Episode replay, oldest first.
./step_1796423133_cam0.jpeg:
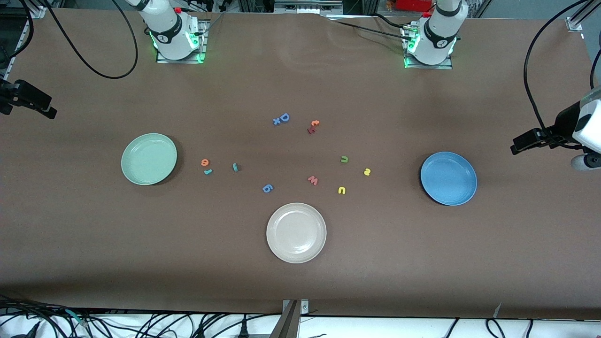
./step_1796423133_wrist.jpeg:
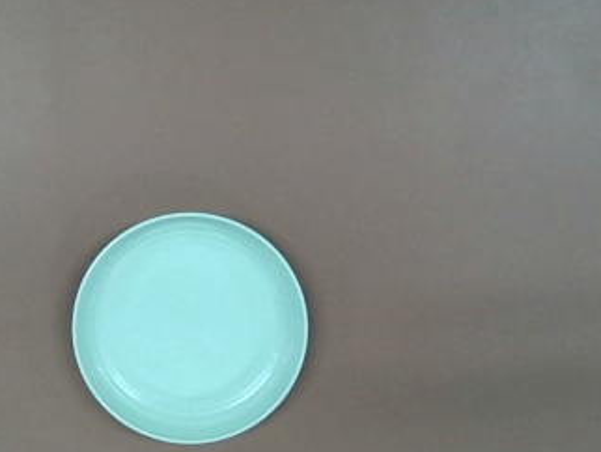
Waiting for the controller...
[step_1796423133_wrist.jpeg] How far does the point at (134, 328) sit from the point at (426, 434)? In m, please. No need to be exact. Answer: 0.28
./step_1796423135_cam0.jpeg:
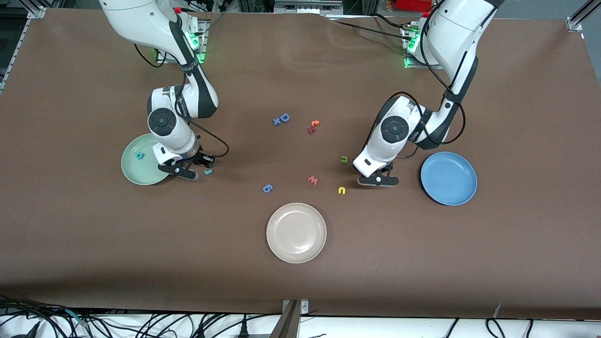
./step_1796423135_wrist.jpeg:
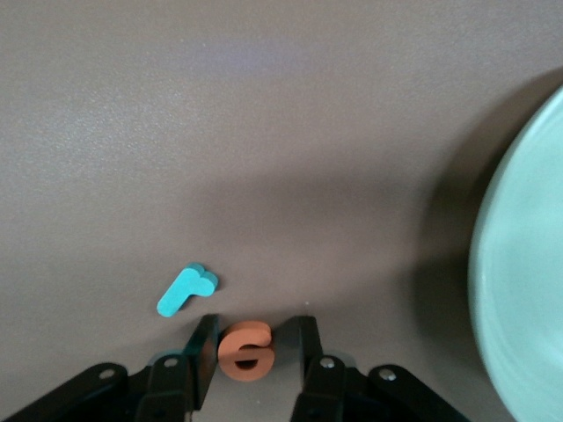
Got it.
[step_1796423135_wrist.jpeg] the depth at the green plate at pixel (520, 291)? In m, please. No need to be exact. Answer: 0.15
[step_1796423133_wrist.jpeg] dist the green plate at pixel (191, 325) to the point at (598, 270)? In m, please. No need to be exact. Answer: 0.36
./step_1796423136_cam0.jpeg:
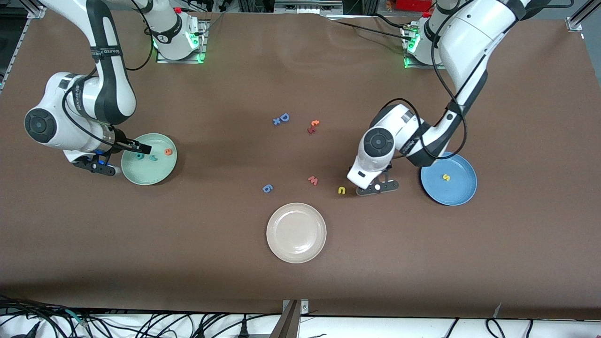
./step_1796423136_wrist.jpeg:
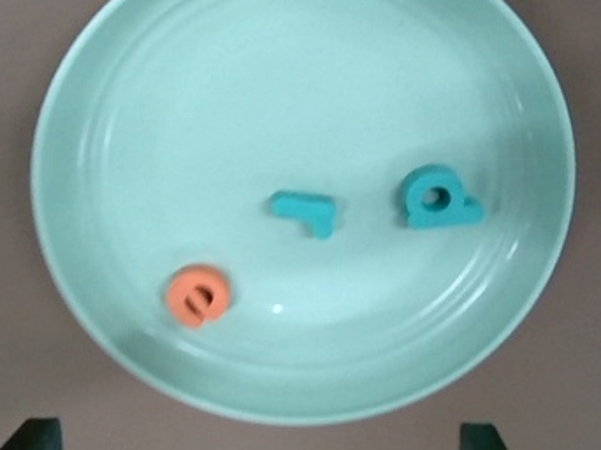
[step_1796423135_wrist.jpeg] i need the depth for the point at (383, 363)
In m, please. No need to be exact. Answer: 0.16
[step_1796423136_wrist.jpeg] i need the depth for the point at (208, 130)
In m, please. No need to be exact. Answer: 0.26
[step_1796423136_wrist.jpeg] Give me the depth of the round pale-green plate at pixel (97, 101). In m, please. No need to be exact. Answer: 0.24
